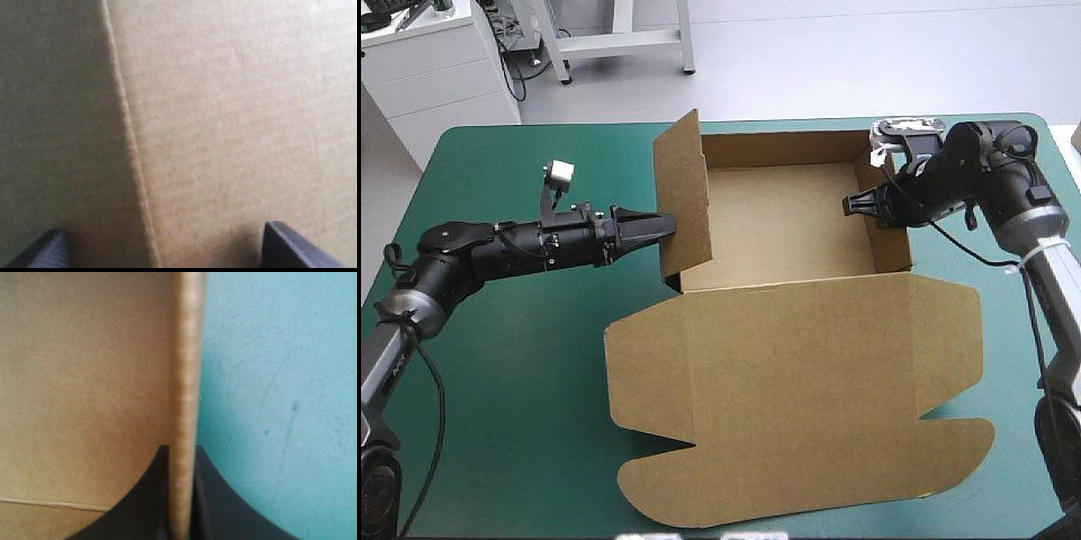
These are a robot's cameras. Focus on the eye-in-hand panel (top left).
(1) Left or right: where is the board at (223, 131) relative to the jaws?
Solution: right
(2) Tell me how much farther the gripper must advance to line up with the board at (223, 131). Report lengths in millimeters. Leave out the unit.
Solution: 8
